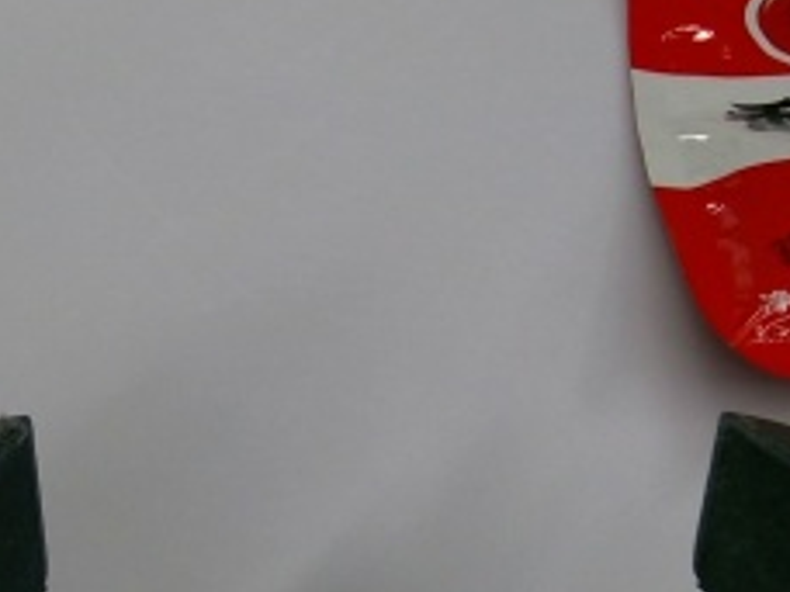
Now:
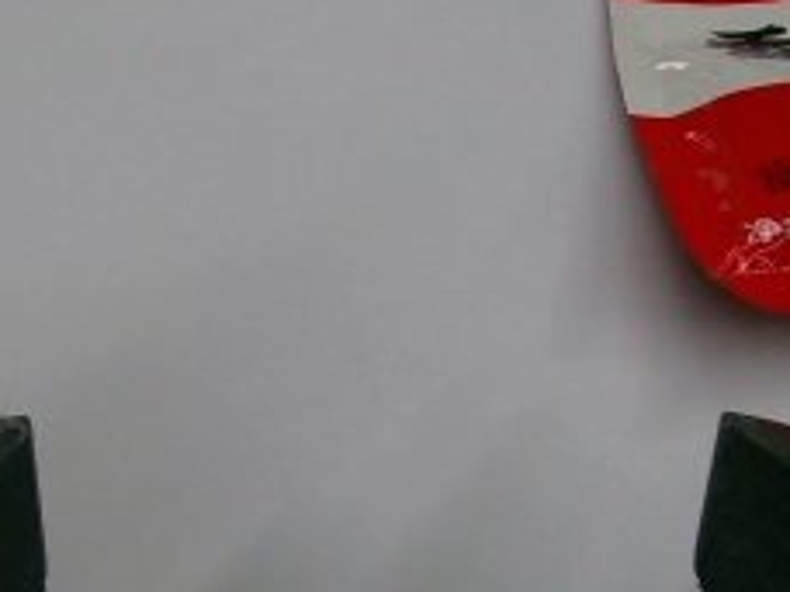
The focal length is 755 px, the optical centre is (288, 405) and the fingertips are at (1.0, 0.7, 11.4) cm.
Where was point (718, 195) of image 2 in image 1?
[736, 266]
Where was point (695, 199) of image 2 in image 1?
[713, 270]
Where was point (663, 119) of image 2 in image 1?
[684, 191]
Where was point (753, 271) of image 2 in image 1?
[769, 340]
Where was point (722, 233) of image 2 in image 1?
[740, 303]
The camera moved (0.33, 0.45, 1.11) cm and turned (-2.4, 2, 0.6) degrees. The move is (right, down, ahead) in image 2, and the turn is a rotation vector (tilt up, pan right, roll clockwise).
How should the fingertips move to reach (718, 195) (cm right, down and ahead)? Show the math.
In image 1: (736, 266)
Lens distortion: small
Without the rotation = (736, 266) rotated by (2.4, -2, -0.6) degrees = (703, 232)
Shift in y = 232 − 195 = 37 px
Pixels from centre = 232 − 405 = -173 px
Depth = (focal length × move down − pixels from centre × move ahead) ÷ shift = (755 × 0.45 − (-173) × 1.11) ÷ 37 = (339.75 − (-192.03)) ÷ 37 = 531.78 ÷ 37 = 14.4 cm
Right of the camera = (x − centre x) × depth ÷ focal length = (718 − 288) × 14.4 ÷ 755 = 8.2 cm
Down from the camera = (y − centre y) × depth ÷ focal length = (195 − 405) × 14.4 ÷ 755 = -4.0 cm
Offset = (right, down, depth) − fingertips = (8.2, -4.0, 14.4) − (1.0, 0.7, 11.4) = (7.2, -4.7, 3.0) cm
Is that point where the fingertips would close? no
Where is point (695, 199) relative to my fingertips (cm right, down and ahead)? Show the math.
In image 1: (713, 270)
Lens distortion: small
Without the rotation = (713, 270) rotated by (2.4, -2, -0.6) degrees = (681, 236)
Shift in y = 236 − 199 = 37 px
Pixels from centre = 236 − 405 = -169 px
Depth = (focal length × move down − pixels from centre × move ahead) ÷ shift = (755 × 0.45 − (-169) × 1.11) ÷ 37 = (339.75 − (-187.59)) ÷ 37 = 527.34 ÷ 37 = 14.3 cm
Right of the camera = (x − centre x) × depth ÷ focal length = (695 − 288) × 14.3 ÷ 755 = 7.7 cm
Down from the camera = (y − centre y) × depth ÷ focal length = (199 − 405) × 14.3 ÷ 755 = -3.9 cm
Offset = (right, down, depth) − fingertips = (7.7, -3.9, 14.3) − (1.0, 0.7, 11.4) = (6.7, -4.6, 2.9) cm
Is that point where the fingertips would close? no
